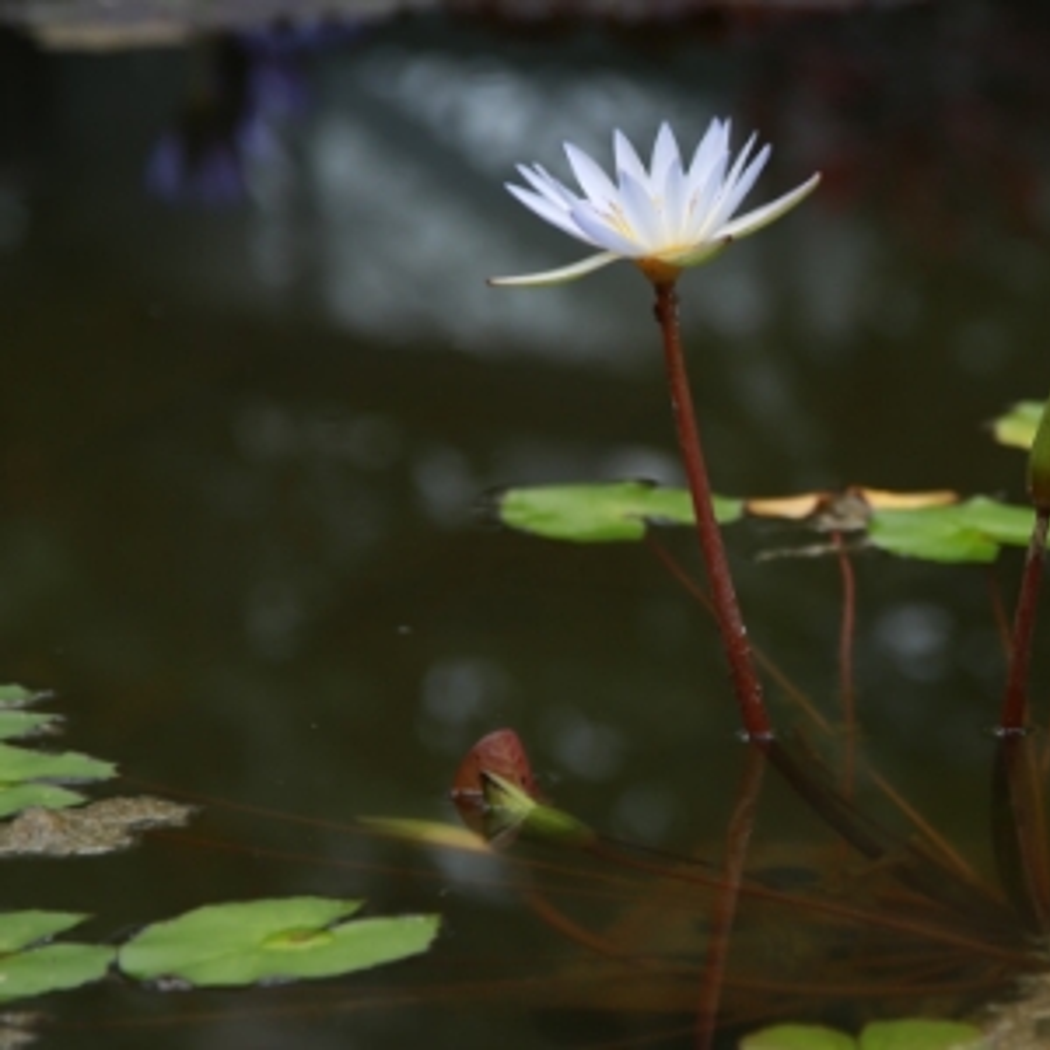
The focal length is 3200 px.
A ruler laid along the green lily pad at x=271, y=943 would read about 97 mm.
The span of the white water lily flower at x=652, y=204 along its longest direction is 113 mm.
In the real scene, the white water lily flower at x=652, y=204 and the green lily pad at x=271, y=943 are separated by 271 mm, point to point.
